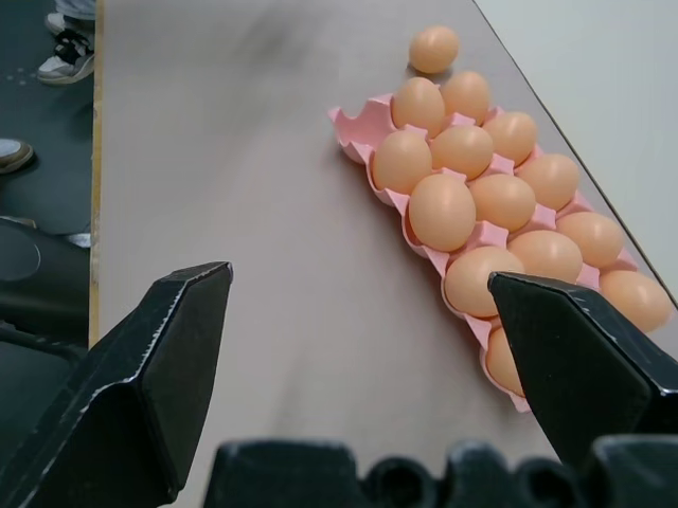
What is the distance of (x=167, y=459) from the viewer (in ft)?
0.208

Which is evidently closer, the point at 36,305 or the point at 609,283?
the point at 609,283

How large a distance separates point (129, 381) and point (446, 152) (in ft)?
0.859

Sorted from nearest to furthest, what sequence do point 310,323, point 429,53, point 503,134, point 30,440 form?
point 30,440
point 310,323
point 503,134
point 429,53

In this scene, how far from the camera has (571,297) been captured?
2.90 inches

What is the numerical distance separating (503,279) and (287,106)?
0.894 feet

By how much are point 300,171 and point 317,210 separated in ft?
0.113

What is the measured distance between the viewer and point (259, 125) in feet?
1.027

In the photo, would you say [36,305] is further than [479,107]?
Yes

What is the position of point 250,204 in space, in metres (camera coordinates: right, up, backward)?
(-0.055, 0.031, -0.275)

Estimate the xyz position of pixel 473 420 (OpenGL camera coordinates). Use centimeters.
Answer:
(7.5, -9.2, -22.7)

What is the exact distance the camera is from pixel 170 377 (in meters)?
0.064

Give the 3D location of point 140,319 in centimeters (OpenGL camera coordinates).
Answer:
(-3.1, -1.1, -6.6)

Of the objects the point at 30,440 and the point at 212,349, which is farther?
the point at 212,349

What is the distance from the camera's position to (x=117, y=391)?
56 millimetres

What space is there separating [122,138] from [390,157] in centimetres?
18.3

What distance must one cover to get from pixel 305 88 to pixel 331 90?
0.021 metres

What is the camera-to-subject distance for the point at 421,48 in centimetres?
36.2

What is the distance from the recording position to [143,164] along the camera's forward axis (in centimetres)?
27.7

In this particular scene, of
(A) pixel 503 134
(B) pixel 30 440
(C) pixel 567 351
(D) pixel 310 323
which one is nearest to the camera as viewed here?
(B) pixel 30 440

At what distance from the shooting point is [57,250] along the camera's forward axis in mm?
411

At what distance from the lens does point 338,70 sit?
14.40 inches

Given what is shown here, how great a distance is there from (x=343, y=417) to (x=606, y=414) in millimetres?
166
